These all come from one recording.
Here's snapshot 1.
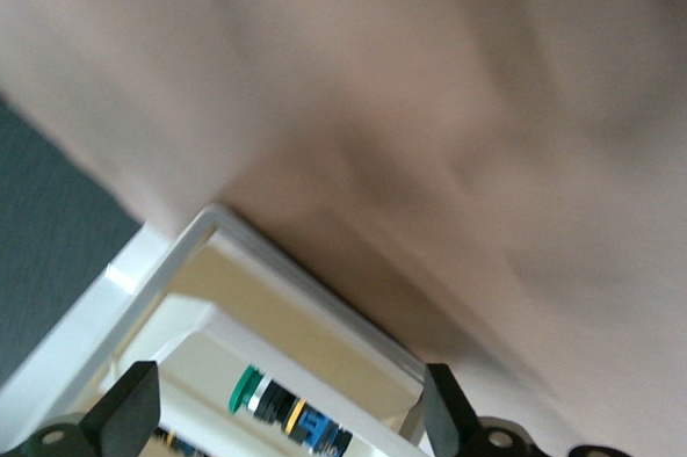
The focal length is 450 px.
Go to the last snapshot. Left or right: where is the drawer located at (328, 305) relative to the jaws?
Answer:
right
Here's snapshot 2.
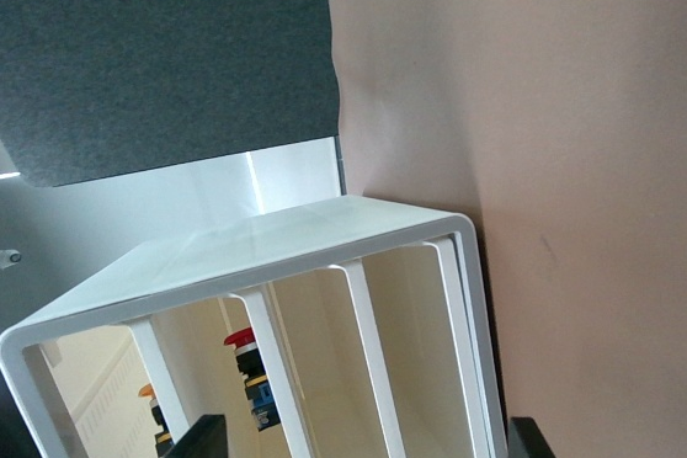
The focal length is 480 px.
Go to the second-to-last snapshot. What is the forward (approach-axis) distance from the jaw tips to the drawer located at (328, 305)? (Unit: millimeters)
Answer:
229
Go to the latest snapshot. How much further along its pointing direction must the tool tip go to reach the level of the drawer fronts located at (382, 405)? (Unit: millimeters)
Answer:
173
